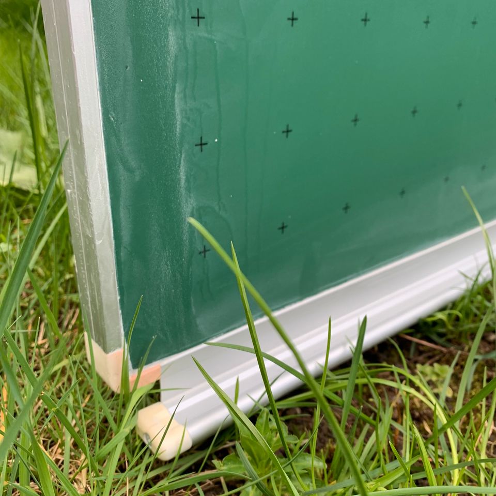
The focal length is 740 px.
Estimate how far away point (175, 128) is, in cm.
34.2
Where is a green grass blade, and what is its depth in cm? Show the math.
Location: (262, 367)
Edge pixels: (231, 245), (305, 489)
Size in the image = sqrt((305 - 231)**2 + (489 - 245)**2) = 255 px
Actual size ~ 9.8 cm
Distance = focal length * actual size / size in the image = 740 * 9.8 / 255 = 28.4 cm
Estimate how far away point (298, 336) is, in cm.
45.6
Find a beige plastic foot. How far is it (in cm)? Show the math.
Location: (115, 367)
Edge pixels: (86, 353), (153, 382)
Size in the image = sqrt((153 - 86)**2 + (382 - 353)**2) = 73 px
Actual size ~ 3.7 cm
Distance = focal length * actual size / size in the image = 740 * 3.7 / 73 = 37.5 cm
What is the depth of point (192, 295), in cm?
38.6
